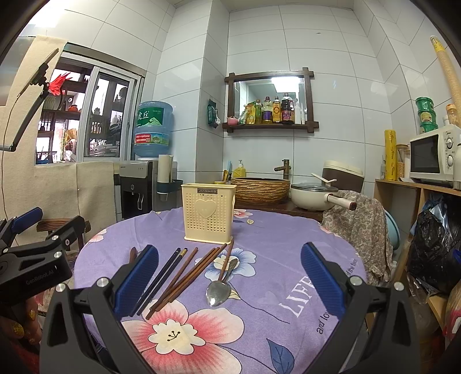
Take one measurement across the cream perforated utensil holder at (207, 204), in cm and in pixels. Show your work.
True size: about 13.2 cm
Opposite edges: (183, 212), (233, 214)
Size in pixels = sqrt((233 - 183)^2 + (214 - 212)^2) = 50 px
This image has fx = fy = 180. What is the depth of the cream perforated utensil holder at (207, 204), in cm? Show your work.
Depth = focal length * true size / size in pixels = 180 * 13.2 / 50 = 47.5 cm
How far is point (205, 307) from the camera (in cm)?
21.6
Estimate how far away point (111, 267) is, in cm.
27.7
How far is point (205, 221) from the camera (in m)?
0.459
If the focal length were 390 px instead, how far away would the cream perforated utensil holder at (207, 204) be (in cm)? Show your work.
Depth = focal length * true size / size in pixels = 390 * 13.2 / 50 = 103.0 cm
